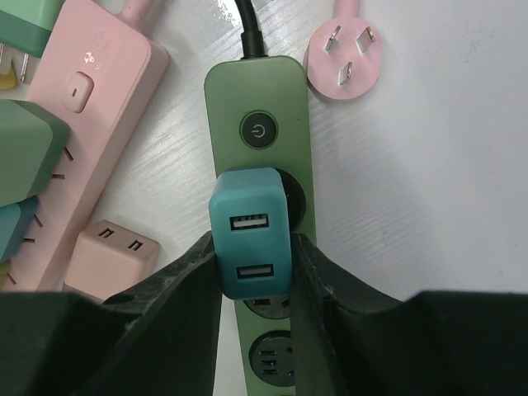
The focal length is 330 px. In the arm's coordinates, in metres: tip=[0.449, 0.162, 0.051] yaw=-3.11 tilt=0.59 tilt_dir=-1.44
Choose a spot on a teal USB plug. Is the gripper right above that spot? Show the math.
Teal USB plug: at (248, 204)
Going straight down, the gripper lands at: (261, 209)
Error right in the picture ≈ 0.000 m
Error up in the picture ≈ 0.026 m
Picture right, in the arm's axes = (cos(yaw), sin(yaw)) = (cos(-3.11), sin(-3.11)) = (-1.000, -0.032)
Picture up, in the arm's axes = (-sin(yaw), cos(yaw)) = (0.032, -1.000)
Move = error right × picture right + error up × picture up = 0.000 × (-1.000, -0.032) + 0.026 × (0.032, -1.000) = (0.001, -0.026) m
Goal = tip + move = (0.449, 0.162) + (0.001, -0.026) = (0.450, 0.136) m
Length of the move = √(0.001² + (-0.026)²) = 0.026 m
Lined up (within 0.02 m)? 0.026 ≥ 0.02, so no
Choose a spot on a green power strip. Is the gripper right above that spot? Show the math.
Green power strip: at (256, 96)
Going straight down, the gripper lands at: (261, 209)
Error right in the picture ≈ -0.002 m
Error up in the picture ≈ 0.062 m
Picture right, in the arm's axes = (cos(yaw), sin(yaw)) = (cos(-3.11), sin(-3.11)) = (-1.000, -0.032)
Picture up, in the arm's axes = (-sin(yaw), cos(yaw)) = (0.032, -1.000)
Move = error right × picture right + error up × picture up = -0.002 × (-1.000, -0.032) + 0.062 × (0.032, -1.000) = (0.004, -0.062) m
Goal = tip + move = (0.449, 0.162) + (0.004, -0.062) = (0.453, 0.100) m
Length of the move = √(0.004² + (-0.062)²) = 0.062 m
Lined up (within 0.02 m)? 0.062 ≥ 0.02, so no
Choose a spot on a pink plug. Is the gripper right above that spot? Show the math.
Pink plug: at (343, 51)
Going straight down, the gripper lands at: (261, 209)
Error right in the picture ≈ 0.037 m
Error up in the picture ≈ 0.082 m
Picture right, in the arm's axes = (cos(yaw), sin(yaw)) = (cos(-3.11), sin(-3.11)) = (-1.000, -0.032)
Picture up, in the arm's axes = (-sin(yaw), cos(yaw)) = (0.032, -1.000)
Move = error right × picture right + error up × picture up = 0.037 × (-1.000, -0.032) + 0.082 × (0.032, -1.000) = (-0.034, -0.083) m
Goal = tip + move = (0.449, 0.162) + (-0.034, -0.083) = (0.415, 0.079) m
Length of the move = √((-0.034)² + (-0.083)²) = 0.090 m
Lined up (within 0.02 m)? 0.090 ≥ 0.02, so no
